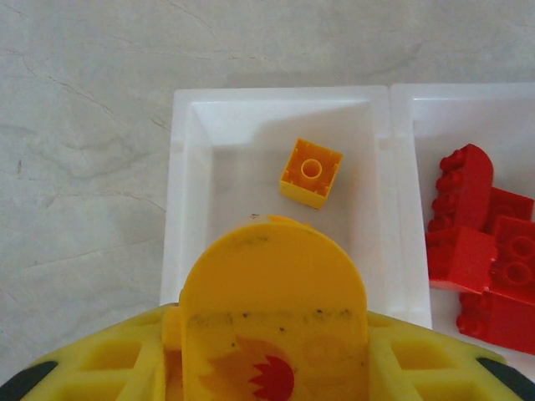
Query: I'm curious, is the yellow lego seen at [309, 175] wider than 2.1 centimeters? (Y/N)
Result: Y
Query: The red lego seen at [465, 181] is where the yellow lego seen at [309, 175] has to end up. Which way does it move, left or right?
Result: right
